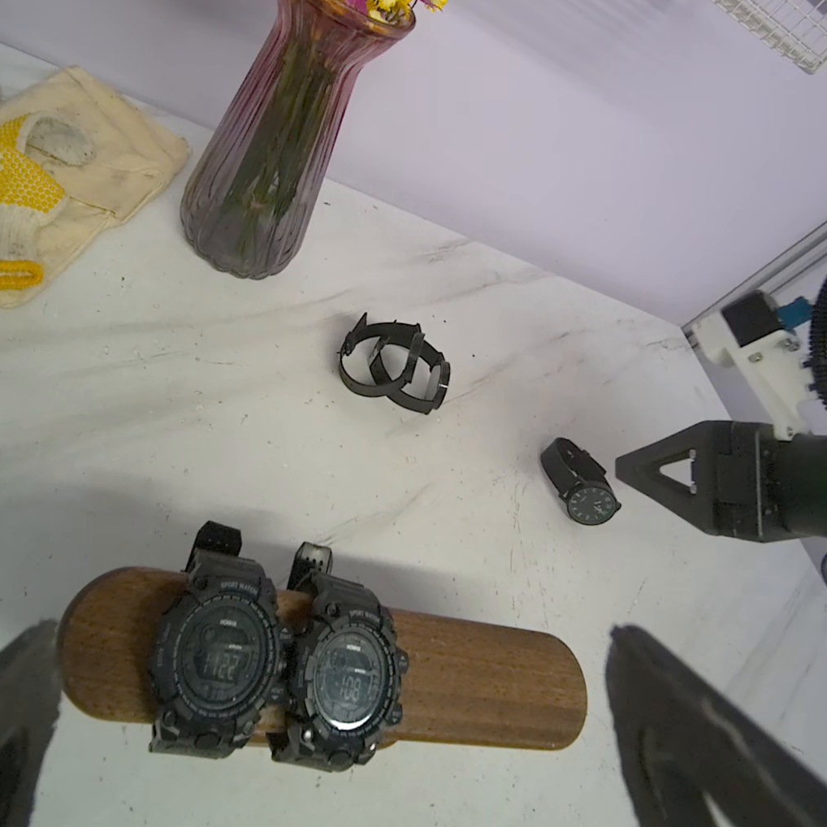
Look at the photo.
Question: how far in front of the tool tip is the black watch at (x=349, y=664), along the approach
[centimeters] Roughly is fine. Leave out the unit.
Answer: 8

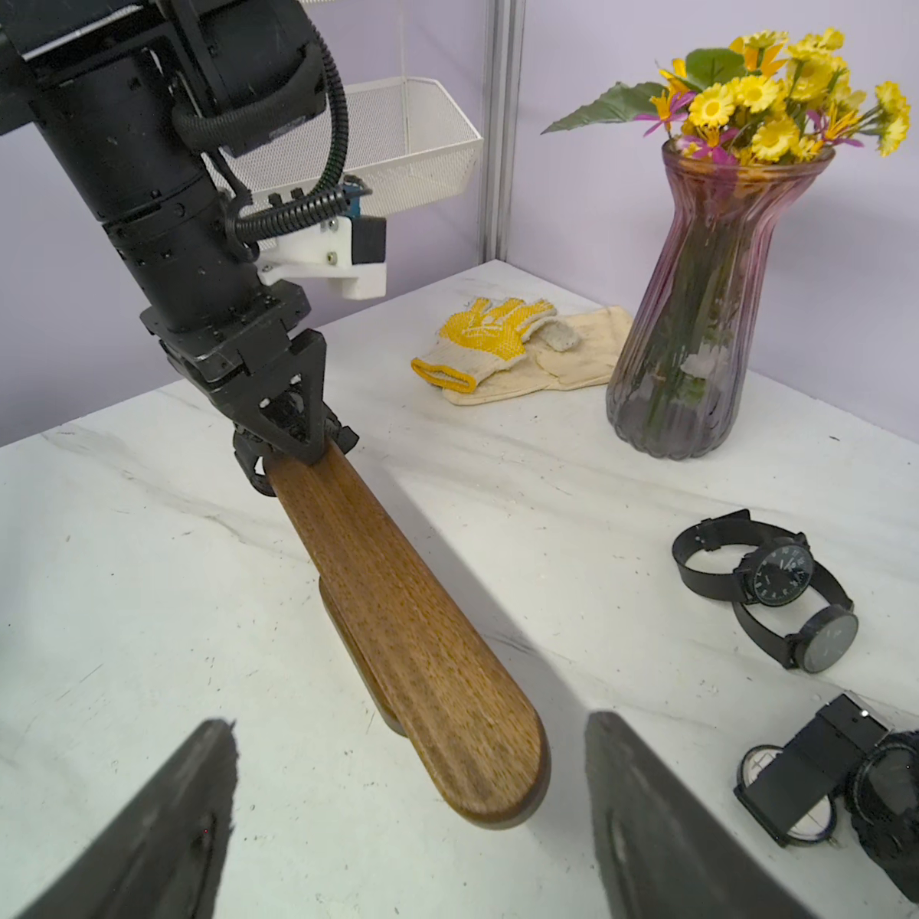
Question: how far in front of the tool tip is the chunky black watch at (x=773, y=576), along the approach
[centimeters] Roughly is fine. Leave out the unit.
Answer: 18

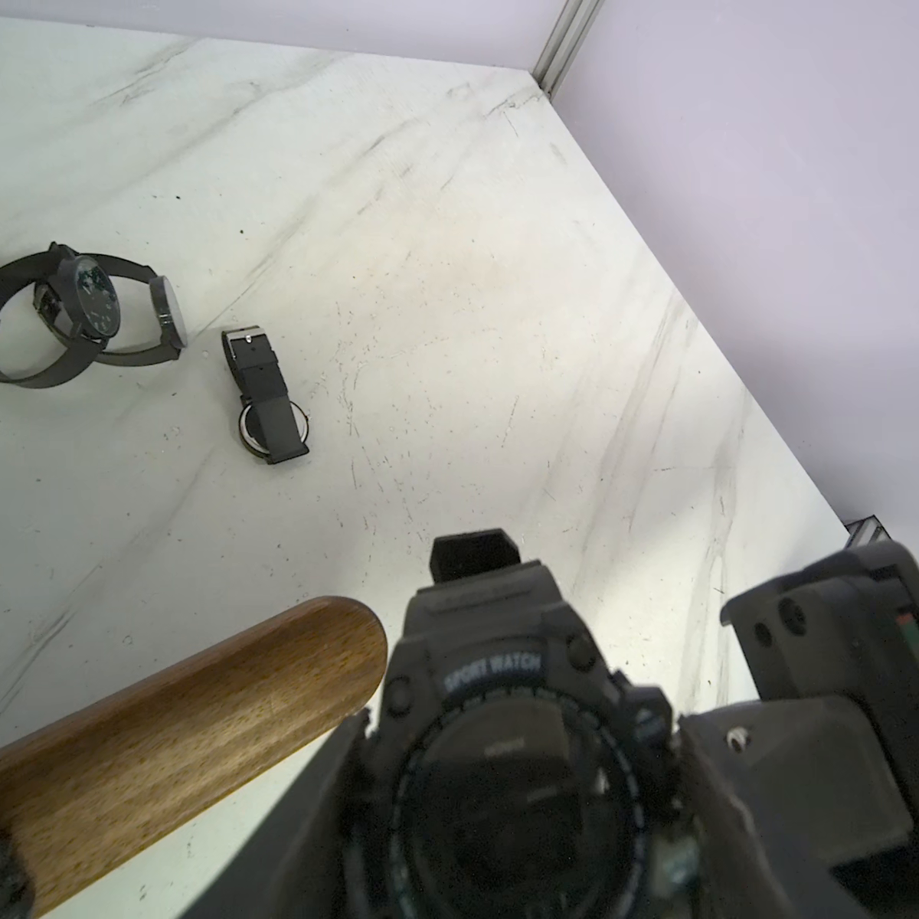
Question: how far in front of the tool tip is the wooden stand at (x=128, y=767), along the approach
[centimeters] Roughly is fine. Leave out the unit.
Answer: 5

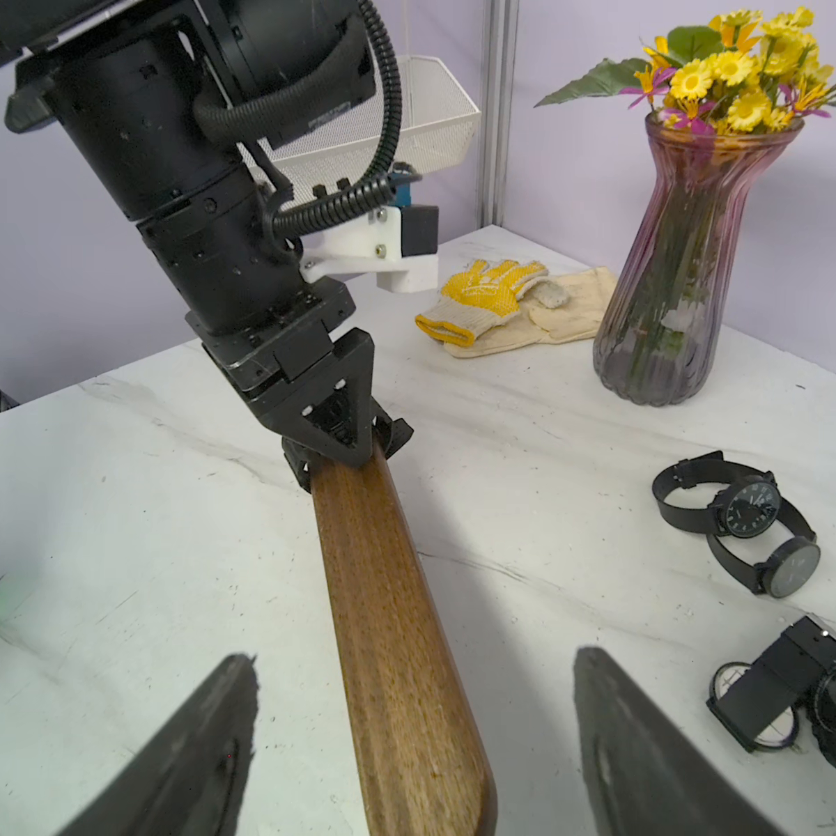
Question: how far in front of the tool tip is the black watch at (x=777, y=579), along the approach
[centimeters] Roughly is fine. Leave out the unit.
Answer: 15

